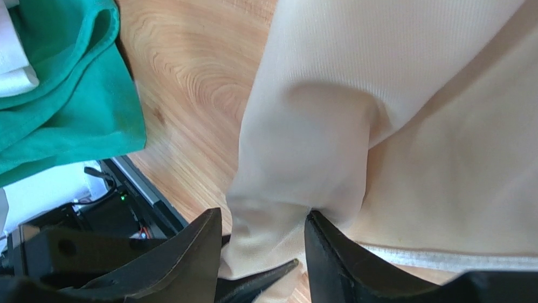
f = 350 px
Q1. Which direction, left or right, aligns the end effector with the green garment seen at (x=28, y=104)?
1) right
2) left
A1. 2) left

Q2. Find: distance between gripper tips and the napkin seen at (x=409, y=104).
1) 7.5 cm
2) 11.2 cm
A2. 1) 7.5 cm

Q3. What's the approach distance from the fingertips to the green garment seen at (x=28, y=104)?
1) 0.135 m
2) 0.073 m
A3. 1) 0.135 m

